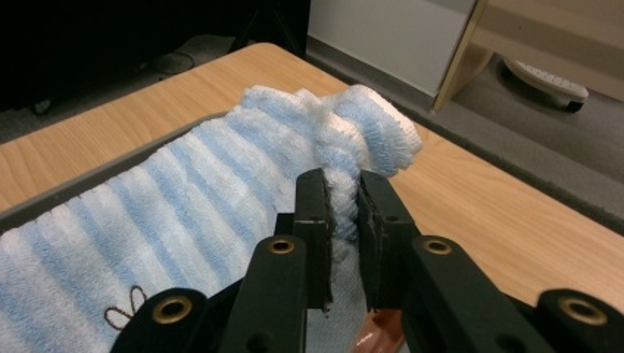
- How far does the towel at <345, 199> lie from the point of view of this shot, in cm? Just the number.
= 9.9
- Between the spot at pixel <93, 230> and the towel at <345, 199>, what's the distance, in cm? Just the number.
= 10.7
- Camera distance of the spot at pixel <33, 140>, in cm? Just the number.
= 32.8
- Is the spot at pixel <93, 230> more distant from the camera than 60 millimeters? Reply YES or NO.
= YES
